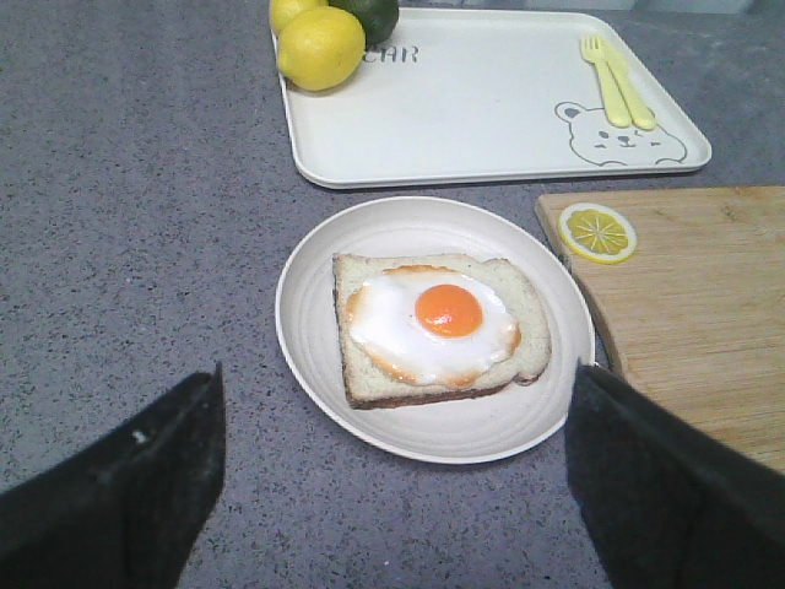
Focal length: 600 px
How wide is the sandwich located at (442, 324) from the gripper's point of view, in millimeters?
133 millimeters

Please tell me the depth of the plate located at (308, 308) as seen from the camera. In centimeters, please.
38.5 centimeters

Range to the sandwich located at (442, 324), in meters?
0.365 meters

